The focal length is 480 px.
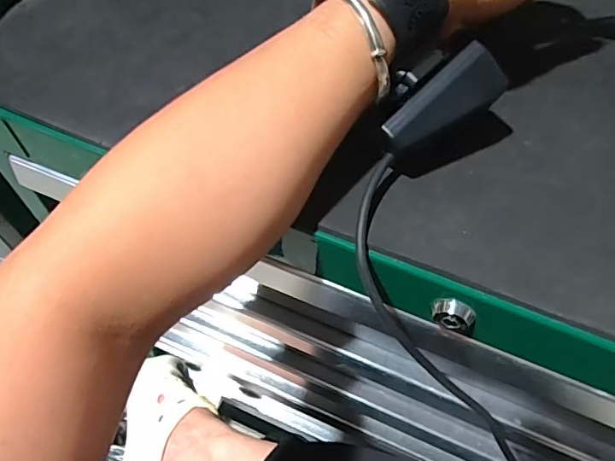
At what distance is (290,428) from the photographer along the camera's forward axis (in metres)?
0.684

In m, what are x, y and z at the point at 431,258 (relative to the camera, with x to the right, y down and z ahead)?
(0.060, 0.013, 0.234)

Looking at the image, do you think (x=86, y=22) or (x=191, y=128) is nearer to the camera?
(x=191, y=128)

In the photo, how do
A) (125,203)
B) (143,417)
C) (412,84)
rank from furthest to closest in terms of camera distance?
(143,417) → (412,84) → (125,203)

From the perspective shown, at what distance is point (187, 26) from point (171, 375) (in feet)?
1.509

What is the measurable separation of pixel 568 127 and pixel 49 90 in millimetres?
309

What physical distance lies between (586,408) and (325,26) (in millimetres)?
313

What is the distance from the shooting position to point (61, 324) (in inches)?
7.14

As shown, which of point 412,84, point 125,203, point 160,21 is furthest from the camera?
point 160,21

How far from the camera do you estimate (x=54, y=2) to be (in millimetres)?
339

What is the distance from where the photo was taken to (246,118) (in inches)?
8.04

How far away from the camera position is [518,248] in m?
0.241

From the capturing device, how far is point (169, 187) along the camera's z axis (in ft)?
0.629

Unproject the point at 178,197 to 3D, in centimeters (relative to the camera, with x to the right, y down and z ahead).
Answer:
(-5.1, -1.3, 19.2)

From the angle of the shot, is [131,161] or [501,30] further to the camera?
[501,30]

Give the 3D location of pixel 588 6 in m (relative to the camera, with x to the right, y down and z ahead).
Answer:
(0.209, -0.167, 0.360)

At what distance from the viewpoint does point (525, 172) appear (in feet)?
0.887

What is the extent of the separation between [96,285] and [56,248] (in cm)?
2.0

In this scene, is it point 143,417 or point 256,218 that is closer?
point 256,218

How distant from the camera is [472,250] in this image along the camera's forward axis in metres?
0.238

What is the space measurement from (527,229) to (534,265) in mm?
21

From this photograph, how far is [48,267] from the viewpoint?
7.17 inches

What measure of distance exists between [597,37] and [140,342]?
361 mm
